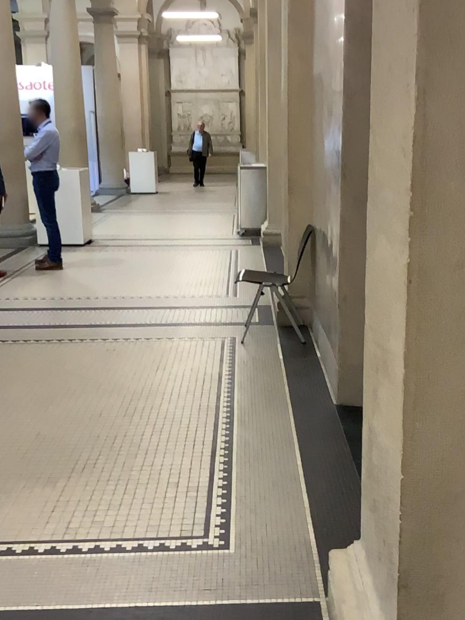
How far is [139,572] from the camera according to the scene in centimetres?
265

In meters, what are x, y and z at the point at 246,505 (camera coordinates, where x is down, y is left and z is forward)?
(0.80, -0.06, 3.10)

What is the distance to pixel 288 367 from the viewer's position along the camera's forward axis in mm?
4742

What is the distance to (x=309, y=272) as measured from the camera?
479 centimetres

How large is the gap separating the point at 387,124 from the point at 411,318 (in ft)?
1.63

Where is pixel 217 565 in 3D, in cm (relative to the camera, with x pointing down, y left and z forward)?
(90, 5, 267)

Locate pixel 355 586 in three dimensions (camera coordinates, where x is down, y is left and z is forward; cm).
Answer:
(79, -35, 214)

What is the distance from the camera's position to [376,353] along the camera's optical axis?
1.90 meters

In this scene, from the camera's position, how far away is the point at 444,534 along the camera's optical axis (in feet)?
5.65

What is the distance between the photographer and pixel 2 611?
248cm

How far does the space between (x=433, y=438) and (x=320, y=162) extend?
3.06 meters

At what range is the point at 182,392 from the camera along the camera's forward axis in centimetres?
439

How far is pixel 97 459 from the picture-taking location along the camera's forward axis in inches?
141

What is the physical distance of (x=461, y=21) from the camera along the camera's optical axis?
57.4 inches

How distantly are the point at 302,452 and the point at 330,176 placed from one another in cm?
160
